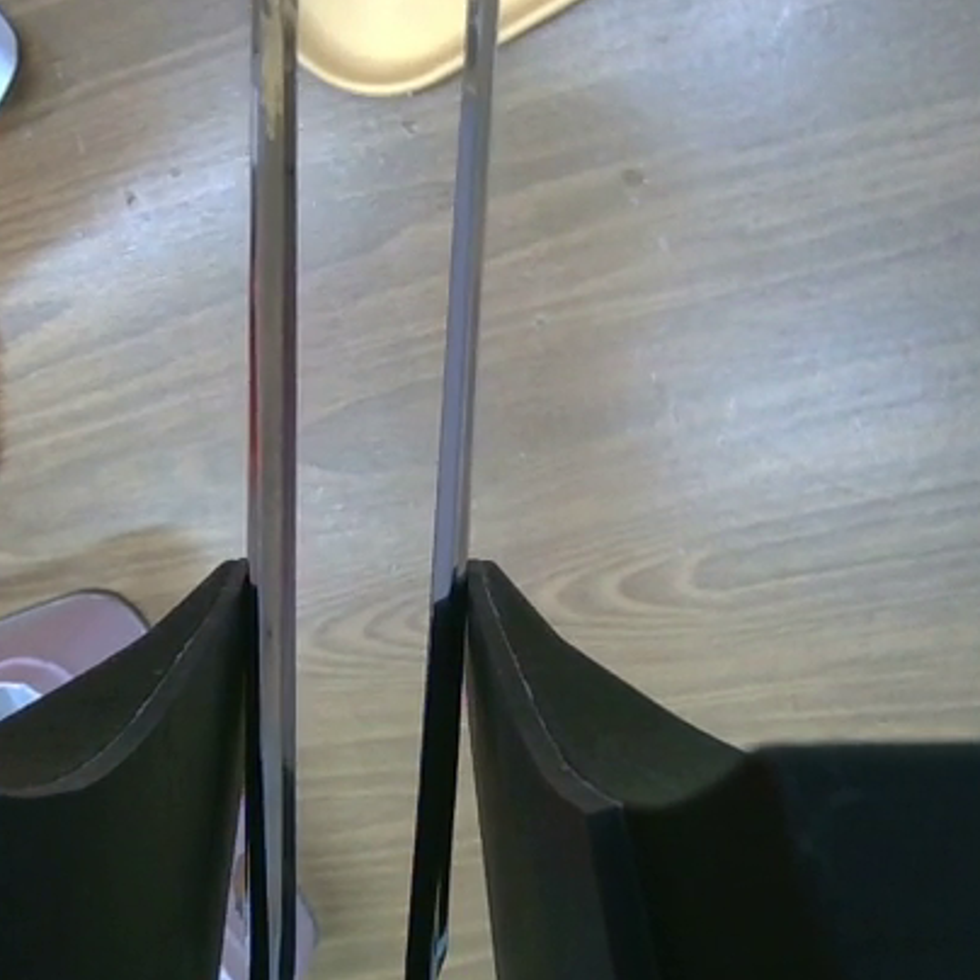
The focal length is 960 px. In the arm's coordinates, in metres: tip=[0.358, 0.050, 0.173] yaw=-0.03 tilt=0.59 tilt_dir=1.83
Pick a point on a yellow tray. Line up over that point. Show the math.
Yellow tray: at (382, 3)
Going straight down, the gripper lands at: (469, 369)
Offset right in the picture: about -0.025 m
Offset up in the picture: about 0.103 m
Picture right, in the arm's axes = (cos(yaw), sin(yaw)) = (cos(-0.03), sin(-0.03)) = (1.000, -0.030)
Picture up, in the arm's axes = (-sin(yaw), cos(yaw)) = (0.030, 1.000)
Move = offset right * picture right + offset up * picture up = -0.025 * (1.000, -0.030) + 0.103 * (0.030, 1.000) = (-0.022, 0.104) m
New position = tip + move = (0.358, 0.050) + (-0.022, 0.104) = (0.336, 0.154) m
Distance to move = sqrt((-0.022)^2 + 0.104^2) = 0.106 m
Already lined up (within 0.02 m)? 0.106 >= 0.02, so no
